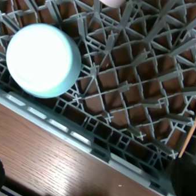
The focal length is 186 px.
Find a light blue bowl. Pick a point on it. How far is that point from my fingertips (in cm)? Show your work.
Where the fingertips would meet: pixel (83, 168), depth ≈ 9.5 cm
Light blue bowl: pixel (44, 59), depth ≈ 26.6 cm
Ahead = object depth - fingertip depth = 26.6 - 9.5 = 17.1 cm
Right of the fingertips ≈ -5.7 cm
Down from the fingertips ≈ -9.6 cm
Straight-line distance = √(ahead² + right² + down²) = √(17.1² + (-5.7)² + (-9.6)²) = 20.4 cm
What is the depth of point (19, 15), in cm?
35.1
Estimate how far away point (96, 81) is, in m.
0.346
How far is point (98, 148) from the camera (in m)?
0.276
